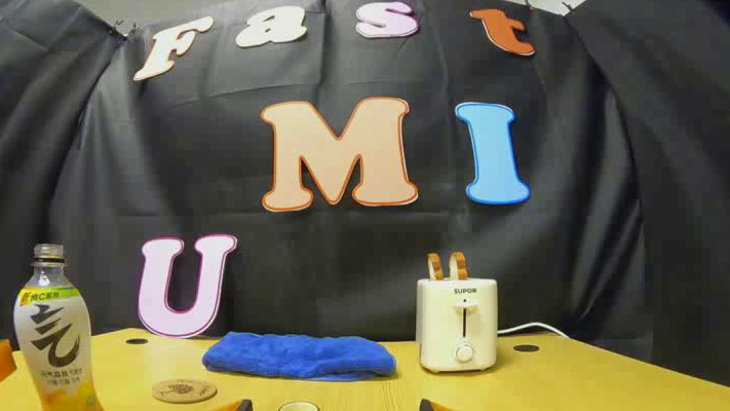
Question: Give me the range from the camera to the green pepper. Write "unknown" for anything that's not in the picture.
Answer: unknown

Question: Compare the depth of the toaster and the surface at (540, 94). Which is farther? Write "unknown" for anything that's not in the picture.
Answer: The surface at (540, 94)

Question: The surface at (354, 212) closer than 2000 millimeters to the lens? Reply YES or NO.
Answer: YES

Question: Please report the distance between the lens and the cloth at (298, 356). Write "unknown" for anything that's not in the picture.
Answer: About 498 millimeters

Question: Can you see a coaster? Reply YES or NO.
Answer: YES

